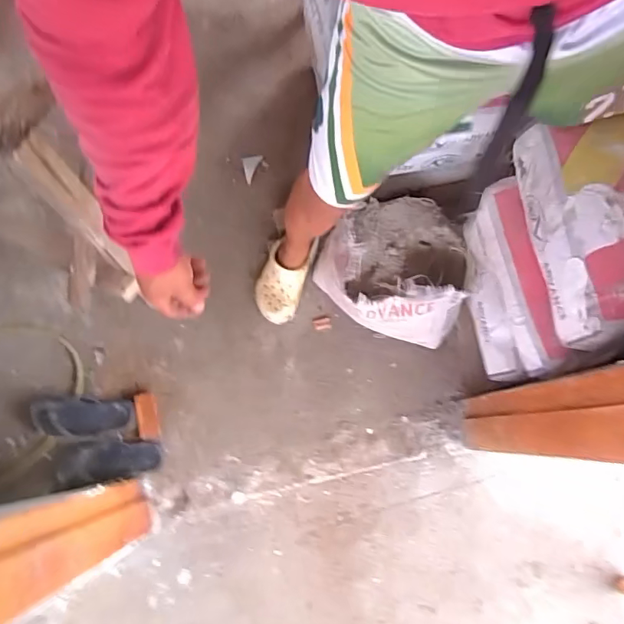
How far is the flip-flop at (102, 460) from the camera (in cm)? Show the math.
Endpoints: (54, 469), (162, 458)
Real size ~ 25.4 cm
Size in the image = sqrt((162 - 54)**2 + (469 - 458)**2) = 109 px
Focal length ~ 480 px
Depth = focal length * real size / size in the image = 480 * 25.4 / 109 = 111.9 cm
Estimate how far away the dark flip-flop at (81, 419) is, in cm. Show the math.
Endpoints: (30, 416), (133, 416)
Real size ~ 24.7 cm
Size in the image = 133 - 30 = 103 px
Depth = focal length * real size / size in the image = 480 * 24.7 / 103 = 115.1 cm
